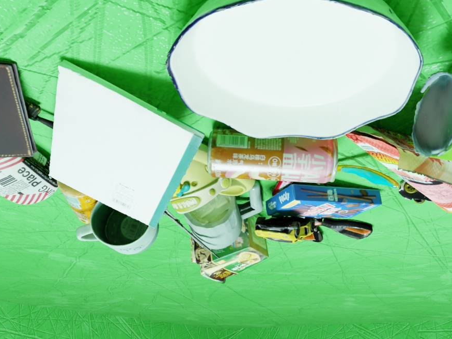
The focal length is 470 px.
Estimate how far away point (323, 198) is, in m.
0.704
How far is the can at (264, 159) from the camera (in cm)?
55.5
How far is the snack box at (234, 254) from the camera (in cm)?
83.3
